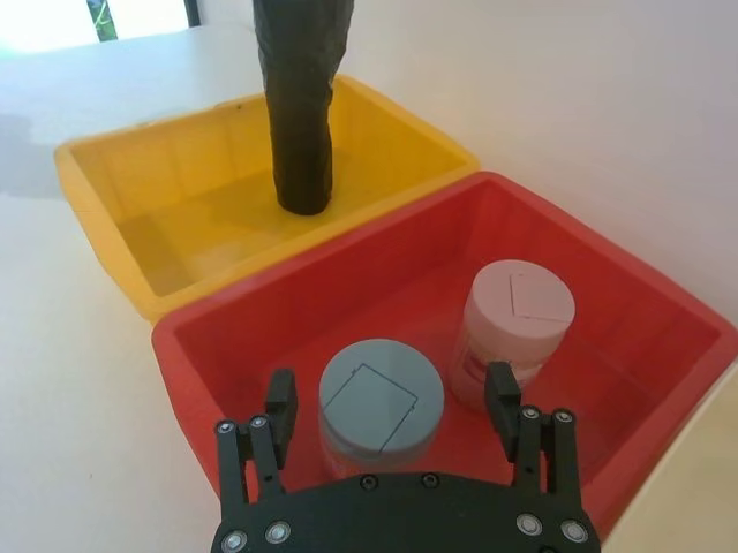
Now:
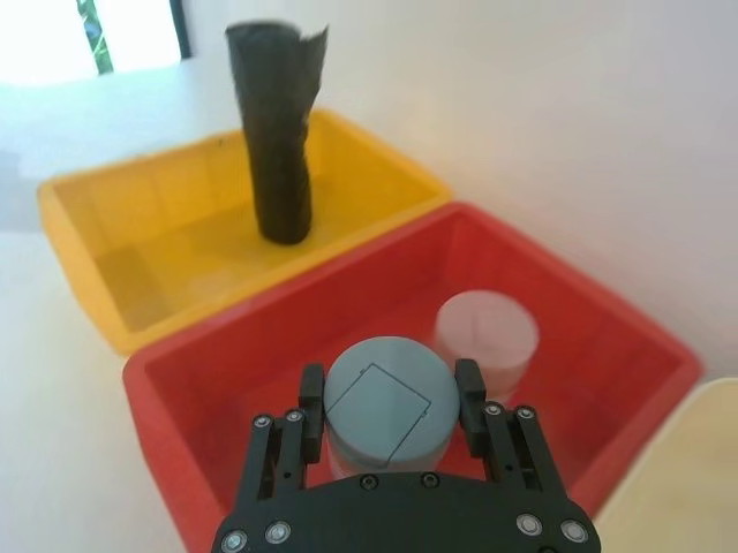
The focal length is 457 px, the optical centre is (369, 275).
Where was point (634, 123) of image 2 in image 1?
[675, 89]
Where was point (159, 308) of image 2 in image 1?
[179, 276]
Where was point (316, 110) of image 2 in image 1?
[339, 75]
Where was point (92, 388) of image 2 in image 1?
[114, 356]
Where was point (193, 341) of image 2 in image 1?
[221, 306]
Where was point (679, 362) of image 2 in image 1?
[719, 333]
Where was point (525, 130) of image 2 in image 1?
[555, 98]
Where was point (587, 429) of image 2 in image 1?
[616, 402]
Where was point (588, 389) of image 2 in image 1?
[617, 363]
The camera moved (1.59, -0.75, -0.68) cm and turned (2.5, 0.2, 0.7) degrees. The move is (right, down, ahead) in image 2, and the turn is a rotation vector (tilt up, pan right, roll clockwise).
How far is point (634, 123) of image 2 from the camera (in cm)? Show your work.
In image 1: (675, 89)
Lens distortion: small
Without the rotation = (675, 89) rotated by (-2.5, -0.2, -0.7) degrees = (665, 109)
Parallax in x = 665 - 634 = 31 px
Pixels from centre = 665 - 369 = 296 px
Depth = (focal length · move right - pixels from centre · move ahead) / parallax = (457 · 1.59 - 296 · (-0.68)) / 31 = (726.63 - (-201.28)) / 31 = 927.91 / 31 = 29.9 cm
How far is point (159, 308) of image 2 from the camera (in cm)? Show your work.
In image 1: (179, 276)
Lens distortion: small
Without the rotation = (179, 276) rotated by (-2.5, -0.2, -0.7) degrees = (177, 298)
Parallax in x = 177 - 159 = 18 px
Pixels from centre = 177 - 369 = -192 px
Depth = (focal length · move right - pixels from centre · move ahead) / parallax = (457 · 1.59 - (-192) · (-0.68)) / 18 = (726.63 - 130.56) / 18 = 596.07 / 18 = 33.1 cm
